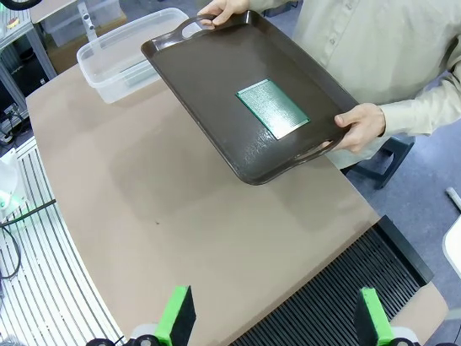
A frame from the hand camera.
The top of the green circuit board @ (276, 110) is 16 centimetres above the work surface.
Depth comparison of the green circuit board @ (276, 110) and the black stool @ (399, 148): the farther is the black stool.
